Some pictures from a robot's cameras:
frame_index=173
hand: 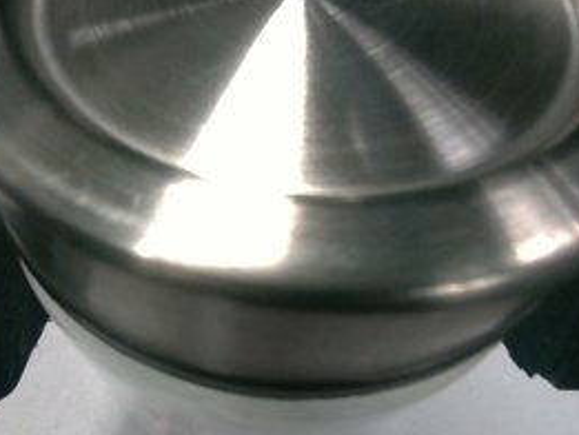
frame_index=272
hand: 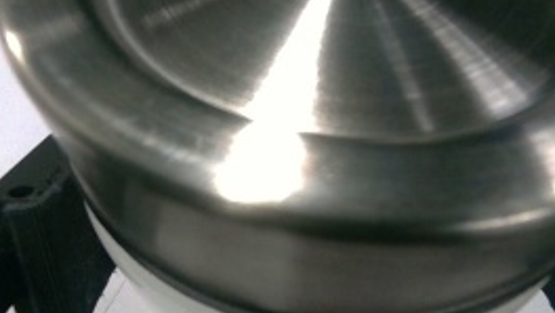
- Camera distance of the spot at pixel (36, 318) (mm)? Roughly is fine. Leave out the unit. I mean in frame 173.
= 84
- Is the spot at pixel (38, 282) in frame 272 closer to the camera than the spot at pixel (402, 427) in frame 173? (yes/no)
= yes
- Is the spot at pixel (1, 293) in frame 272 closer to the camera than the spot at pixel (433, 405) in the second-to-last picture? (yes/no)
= yes
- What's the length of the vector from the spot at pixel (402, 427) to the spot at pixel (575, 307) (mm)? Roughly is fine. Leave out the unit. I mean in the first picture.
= 85
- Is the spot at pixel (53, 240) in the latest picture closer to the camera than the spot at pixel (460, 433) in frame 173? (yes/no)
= yes
